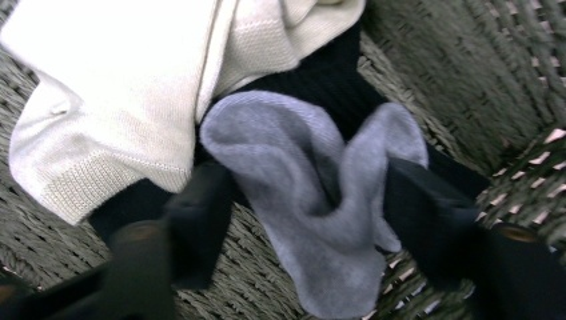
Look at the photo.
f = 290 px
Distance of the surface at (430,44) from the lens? Roughly 13.4 centimeters
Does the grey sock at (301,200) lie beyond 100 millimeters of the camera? No
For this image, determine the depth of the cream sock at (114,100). Roughly 10.0 centimeters
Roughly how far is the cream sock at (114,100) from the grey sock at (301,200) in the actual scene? Roughly 7.4 centimeters
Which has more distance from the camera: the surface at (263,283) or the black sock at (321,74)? The surface at (263,283)
